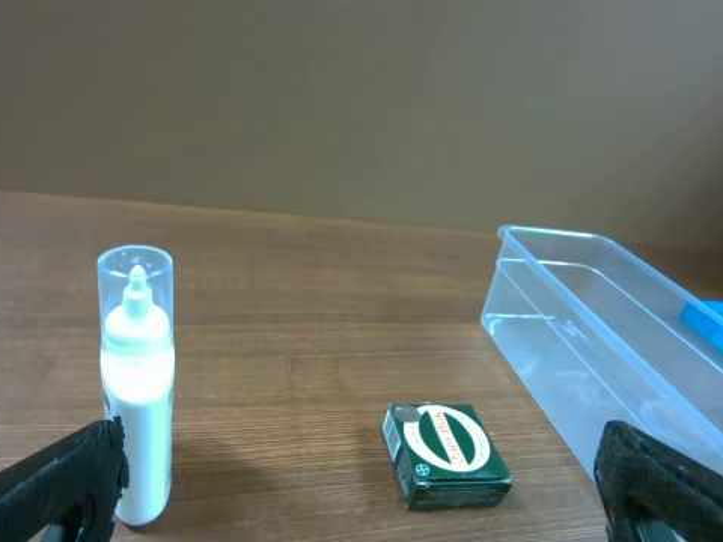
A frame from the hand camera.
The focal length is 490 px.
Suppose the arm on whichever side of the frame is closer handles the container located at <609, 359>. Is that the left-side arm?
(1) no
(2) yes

(1) no

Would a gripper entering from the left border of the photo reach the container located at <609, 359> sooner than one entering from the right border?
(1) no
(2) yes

(1) no

